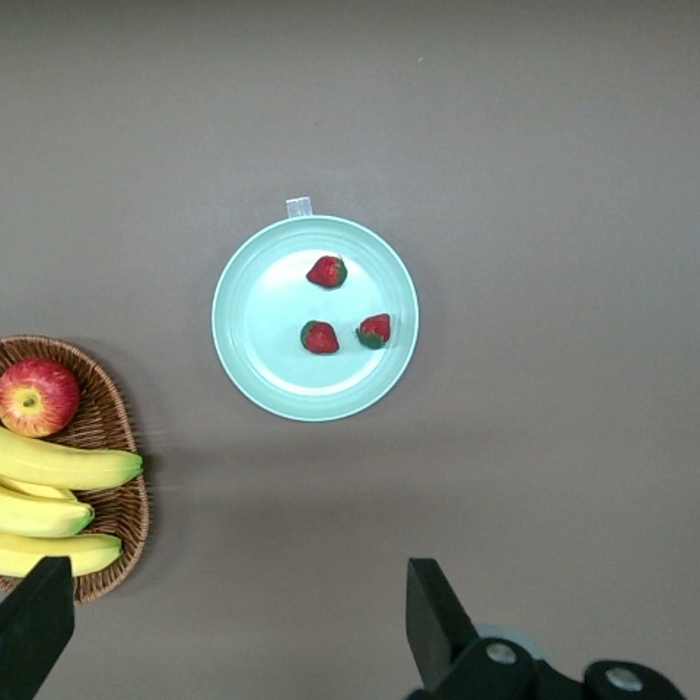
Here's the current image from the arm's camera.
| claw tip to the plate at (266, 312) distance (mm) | 413 |
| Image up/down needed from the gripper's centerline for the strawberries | up |
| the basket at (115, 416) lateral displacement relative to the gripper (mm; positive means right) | -150 |
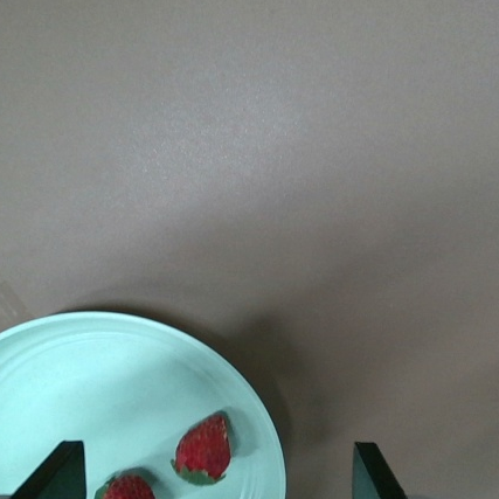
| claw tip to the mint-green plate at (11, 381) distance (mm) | 146 |
